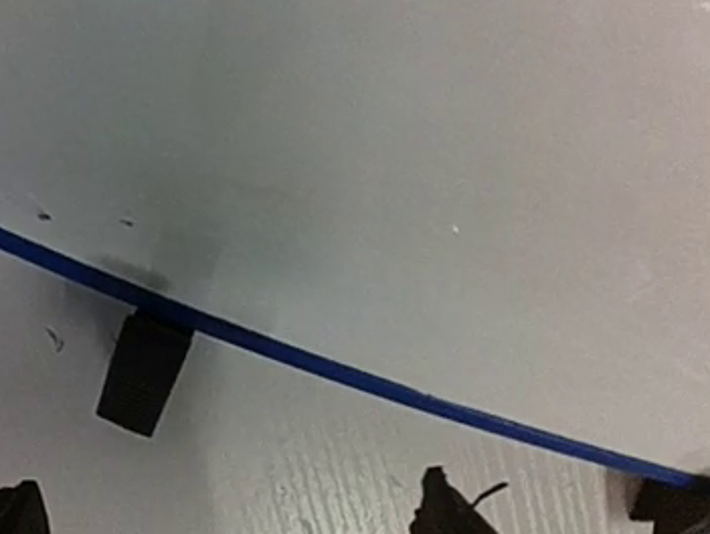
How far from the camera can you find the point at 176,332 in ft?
0.517

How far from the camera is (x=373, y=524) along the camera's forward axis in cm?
17.3

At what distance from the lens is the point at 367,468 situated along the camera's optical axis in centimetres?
17.4

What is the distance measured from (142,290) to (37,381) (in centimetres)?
3.4

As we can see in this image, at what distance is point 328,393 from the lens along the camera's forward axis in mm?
172

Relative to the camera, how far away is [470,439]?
18.4 cm

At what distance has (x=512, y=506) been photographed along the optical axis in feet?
0.611

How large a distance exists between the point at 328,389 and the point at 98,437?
58 millimetres

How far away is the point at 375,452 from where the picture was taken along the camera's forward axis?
0.175 metres

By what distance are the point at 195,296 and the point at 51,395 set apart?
42 millimetres

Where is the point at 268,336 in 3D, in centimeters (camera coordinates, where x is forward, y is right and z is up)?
(16.5, -2.1, -1.7)

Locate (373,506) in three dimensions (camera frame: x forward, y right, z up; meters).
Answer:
(0.173, 0.006, -0.062)

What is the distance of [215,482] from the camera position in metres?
0.161

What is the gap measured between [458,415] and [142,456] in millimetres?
81

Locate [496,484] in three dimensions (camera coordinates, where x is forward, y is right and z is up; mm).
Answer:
(185, 41, -61)

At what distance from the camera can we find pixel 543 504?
190 millimetres
